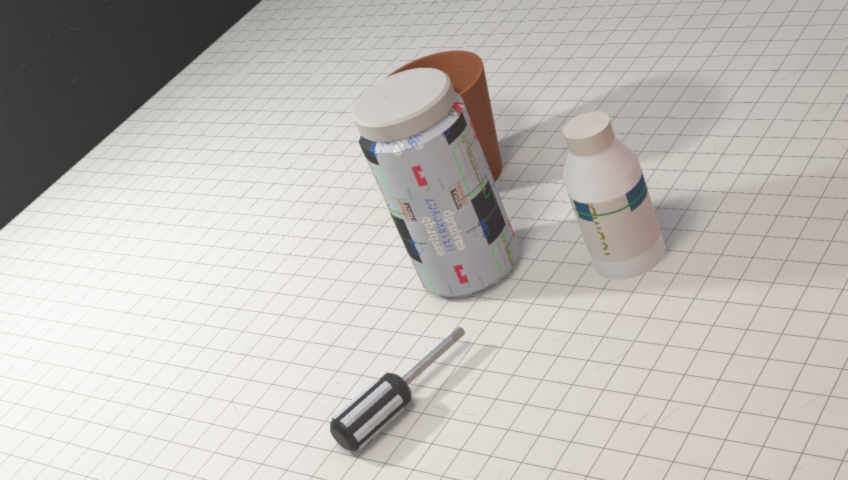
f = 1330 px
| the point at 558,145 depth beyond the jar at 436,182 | 17.5 cm |
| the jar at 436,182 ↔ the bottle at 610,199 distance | 11.1 cm |
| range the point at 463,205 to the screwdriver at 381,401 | 14.1 cm |
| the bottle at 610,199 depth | 82.6 cm |
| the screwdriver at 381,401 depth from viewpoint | 81.4 cm |
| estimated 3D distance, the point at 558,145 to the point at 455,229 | 18.7 cm |
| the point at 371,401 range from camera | 81.2 cm |
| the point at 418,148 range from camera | 83.5 cm |
